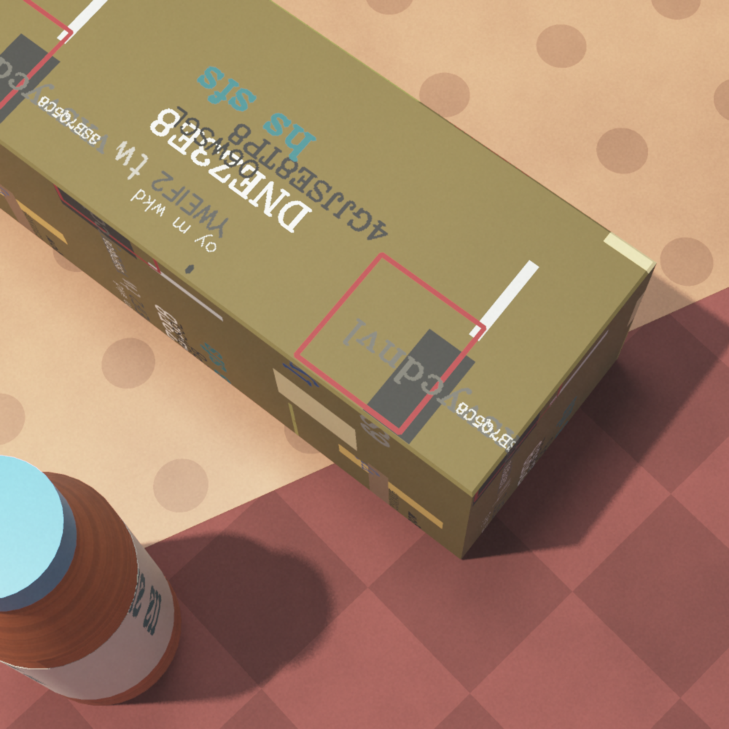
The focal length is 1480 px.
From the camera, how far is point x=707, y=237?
17.7 inches
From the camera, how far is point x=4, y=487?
11.9 inches
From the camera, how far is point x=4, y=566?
11.7 inches
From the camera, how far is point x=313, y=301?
14.5 inches
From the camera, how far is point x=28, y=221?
17.5 inches
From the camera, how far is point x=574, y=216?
14.7 inches
